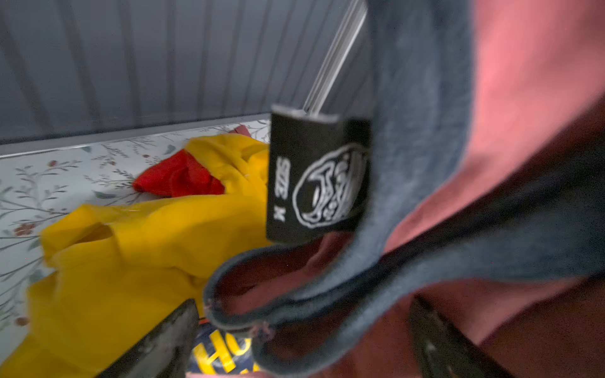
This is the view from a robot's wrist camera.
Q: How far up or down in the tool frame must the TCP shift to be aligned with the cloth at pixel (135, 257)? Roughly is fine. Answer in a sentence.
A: Shift 28 mm down.
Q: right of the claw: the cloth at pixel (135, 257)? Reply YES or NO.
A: NO.
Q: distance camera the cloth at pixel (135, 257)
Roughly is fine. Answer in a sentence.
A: I'd estimate 161 mm.
